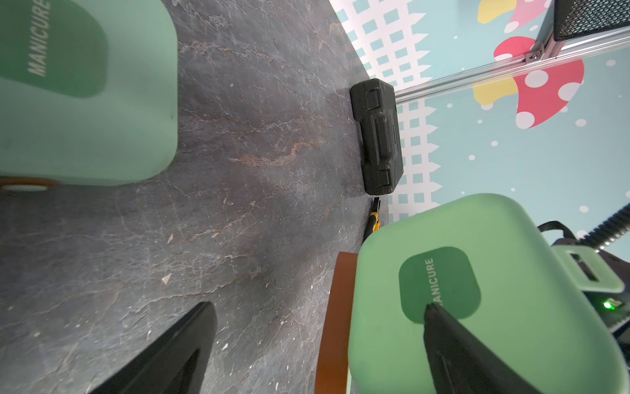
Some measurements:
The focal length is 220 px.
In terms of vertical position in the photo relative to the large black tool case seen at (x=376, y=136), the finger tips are further down.
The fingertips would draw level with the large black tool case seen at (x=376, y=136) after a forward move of 42.0 centimeters.
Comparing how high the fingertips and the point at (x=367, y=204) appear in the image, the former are lower.
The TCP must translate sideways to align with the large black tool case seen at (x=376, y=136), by 13.1 centimeters to the right.
